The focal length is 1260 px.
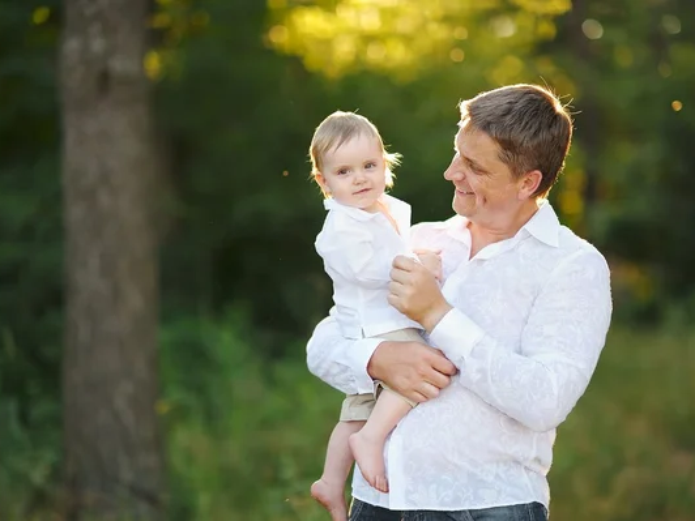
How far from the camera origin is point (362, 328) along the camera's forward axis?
8.87ft

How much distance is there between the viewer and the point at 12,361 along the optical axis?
794 cm

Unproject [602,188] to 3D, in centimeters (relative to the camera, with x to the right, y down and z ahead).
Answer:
(455, -128, 2242)

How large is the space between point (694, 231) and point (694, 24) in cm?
488

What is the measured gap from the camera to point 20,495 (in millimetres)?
6430

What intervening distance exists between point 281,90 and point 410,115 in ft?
3.84

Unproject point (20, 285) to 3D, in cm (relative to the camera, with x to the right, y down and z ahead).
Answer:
(-233, 18, 899)

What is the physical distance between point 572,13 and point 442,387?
23.0 ft

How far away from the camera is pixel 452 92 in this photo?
11.3 meters

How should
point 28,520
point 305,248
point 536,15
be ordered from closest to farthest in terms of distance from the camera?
point 28,520
point 536,15
point 305,248

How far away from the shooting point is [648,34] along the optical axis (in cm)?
1118

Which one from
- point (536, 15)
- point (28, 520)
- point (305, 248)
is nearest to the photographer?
point (28, 520)

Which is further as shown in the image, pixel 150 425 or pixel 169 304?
pixel 169 304

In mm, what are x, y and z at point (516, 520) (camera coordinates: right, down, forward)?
(334, 514, 2490)

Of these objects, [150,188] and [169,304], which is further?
[169,304]

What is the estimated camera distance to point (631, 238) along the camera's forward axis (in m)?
14.4

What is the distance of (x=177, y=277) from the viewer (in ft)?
36.0

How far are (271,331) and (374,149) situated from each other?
8649mm

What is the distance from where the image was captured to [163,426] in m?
7.07

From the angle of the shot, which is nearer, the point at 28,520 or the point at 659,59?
the point at 28,520

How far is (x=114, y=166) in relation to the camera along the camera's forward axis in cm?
643

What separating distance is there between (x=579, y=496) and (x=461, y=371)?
17.9 ft

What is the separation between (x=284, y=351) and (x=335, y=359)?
856 centimetres
